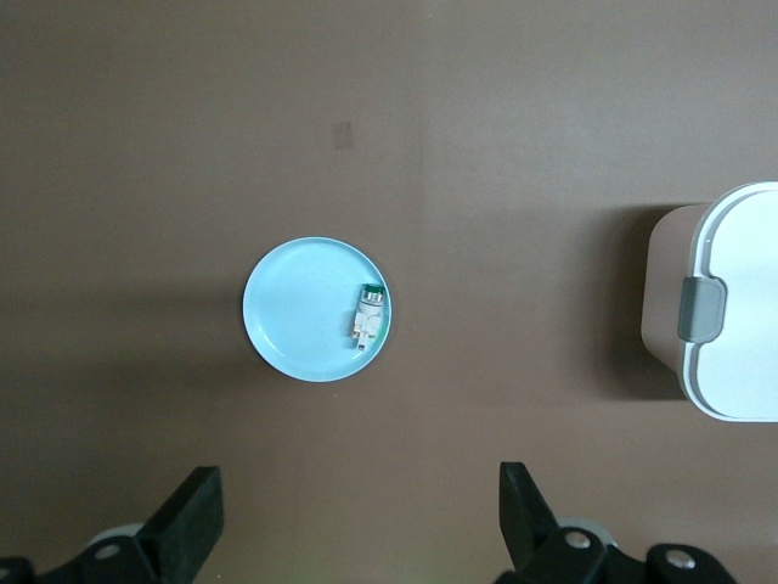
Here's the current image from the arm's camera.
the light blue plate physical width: 7 inches
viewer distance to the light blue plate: 24 inches
